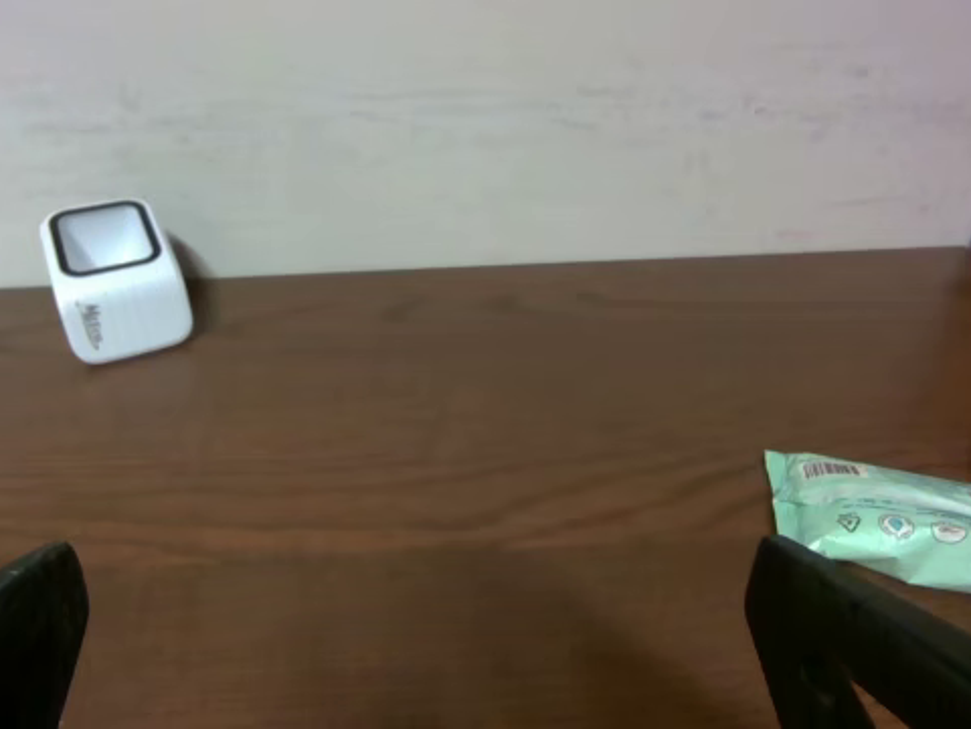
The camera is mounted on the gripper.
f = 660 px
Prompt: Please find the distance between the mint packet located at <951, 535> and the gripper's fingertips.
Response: 309 mm

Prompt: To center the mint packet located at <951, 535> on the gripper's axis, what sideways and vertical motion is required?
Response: right 238 mm; down 117 mm

